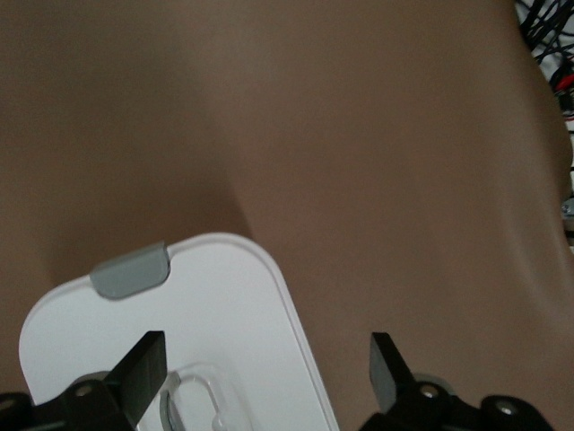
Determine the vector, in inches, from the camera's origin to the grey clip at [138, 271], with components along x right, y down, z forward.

(-4.9, 1.7, 11.2)

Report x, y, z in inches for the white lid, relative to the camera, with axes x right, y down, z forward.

(-2.2, 3.0, 11.6)

